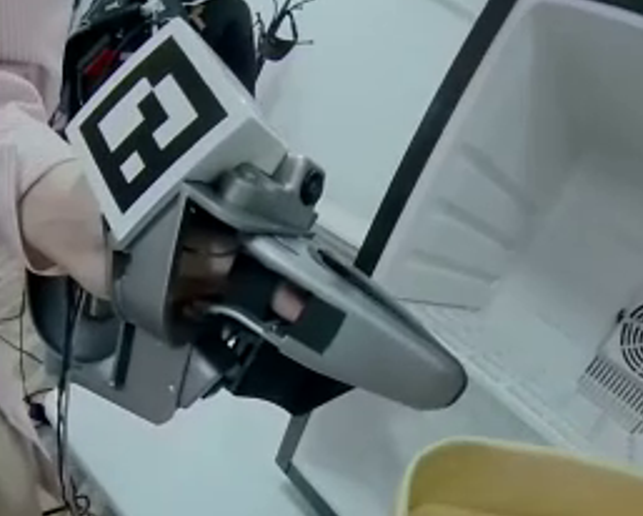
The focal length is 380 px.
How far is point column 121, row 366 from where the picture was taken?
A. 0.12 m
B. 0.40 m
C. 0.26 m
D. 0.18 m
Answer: D
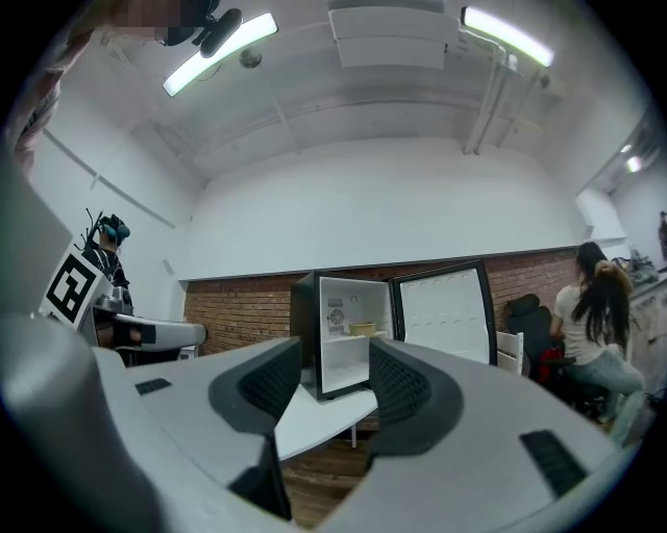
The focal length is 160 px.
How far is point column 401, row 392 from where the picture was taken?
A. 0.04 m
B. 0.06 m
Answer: B
